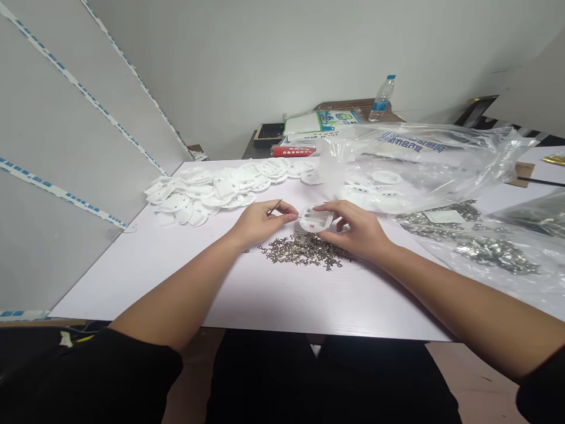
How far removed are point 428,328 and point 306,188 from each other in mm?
391

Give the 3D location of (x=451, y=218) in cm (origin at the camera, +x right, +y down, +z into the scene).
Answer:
(33.9, 1.7, 39.5)

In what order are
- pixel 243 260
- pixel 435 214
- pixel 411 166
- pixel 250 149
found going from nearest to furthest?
1. pixel 243 260
2. pixel 435 214
3. pixel 411 166
4. pixel 250 149

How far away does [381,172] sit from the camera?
19.83 inches

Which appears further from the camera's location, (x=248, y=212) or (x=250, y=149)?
(x=250, y=149)

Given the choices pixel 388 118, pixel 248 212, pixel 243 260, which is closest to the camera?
pixel 248 212

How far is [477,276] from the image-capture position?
305 millimetres

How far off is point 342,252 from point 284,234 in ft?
0.387

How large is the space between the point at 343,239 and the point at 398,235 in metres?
0.154

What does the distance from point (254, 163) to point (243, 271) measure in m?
0.367

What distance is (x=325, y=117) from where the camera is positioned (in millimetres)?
968

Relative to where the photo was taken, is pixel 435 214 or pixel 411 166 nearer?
pixel 435 214

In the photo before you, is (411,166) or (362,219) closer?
(362,219)

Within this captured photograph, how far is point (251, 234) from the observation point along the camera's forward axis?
0.948 feet

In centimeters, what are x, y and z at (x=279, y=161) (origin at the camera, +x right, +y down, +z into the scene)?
(-1.0, -17.7, 49.3)

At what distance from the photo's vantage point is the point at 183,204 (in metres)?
0.408

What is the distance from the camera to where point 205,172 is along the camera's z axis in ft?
1.447

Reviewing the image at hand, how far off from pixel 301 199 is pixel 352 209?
18.9 cm

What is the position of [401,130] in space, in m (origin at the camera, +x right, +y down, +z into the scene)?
(0.249, -0.227, 0.404)

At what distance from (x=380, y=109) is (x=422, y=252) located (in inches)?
38.12

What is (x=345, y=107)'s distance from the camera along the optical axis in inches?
42.38

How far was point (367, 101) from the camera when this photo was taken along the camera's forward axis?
111.3 centimetres

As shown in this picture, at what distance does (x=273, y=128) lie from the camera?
1106 mm
